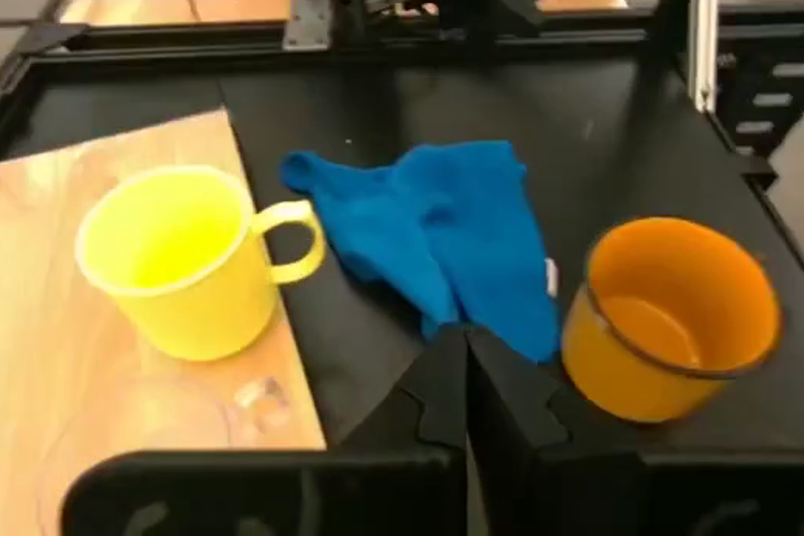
**Question:** Looking at the yellow mug at column 171, row 250, how wide is it?
(A) 2.9 cm (B) 11.1 cm (C) 5.6 cm (D) 22.0 cm
**Answer:** B

**Question:** How far away from the viewer does the yellow mug at column 171, row 250 sit?
(A) 5.2 cm (B) 16.6 cm (C) 29.5 cm (D) 9.3 cm
**Answer:** C

